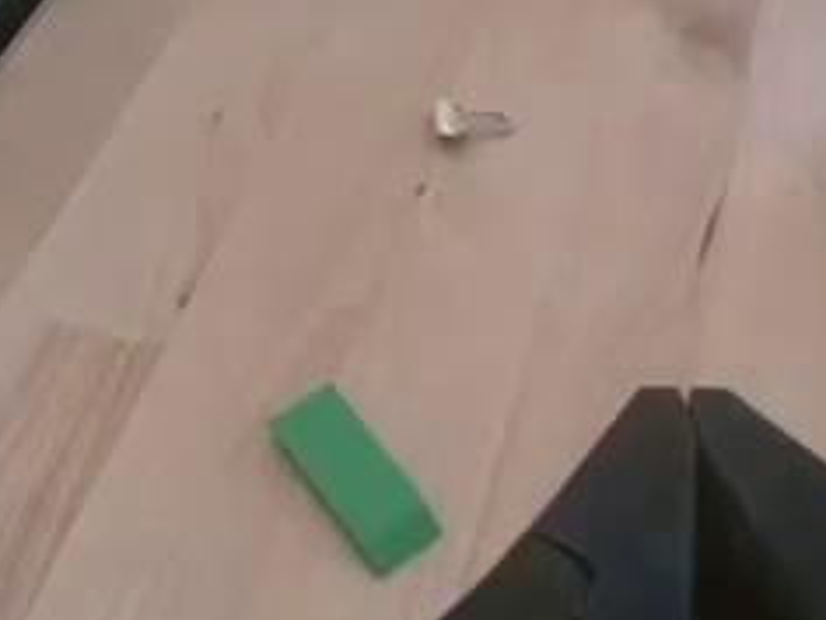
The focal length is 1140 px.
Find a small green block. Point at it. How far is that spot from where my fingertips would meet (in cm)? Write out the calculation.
Where the fingertips would meet: at (695, 450), depth ≈ 10.9 cm
Small green block: at (365, 492), depth ≈ 28.0 cm
Forward = object depth - fingertip depth = 28.0 - 10.9 = 17.1 cm
Right of the fingertips ≈ -6.5 cm
Down from the fingertips ≈ 3.9 cm
Distance = sqrt(forward^2 + right^2 + down^2) = sqrt(17.1^2 + (-6.5)^2 + 3.9^2) = 18.7 cm
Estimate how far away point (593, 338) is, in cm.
31.9
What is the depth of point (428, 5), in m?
0.395
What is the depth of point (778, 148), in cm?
37.1
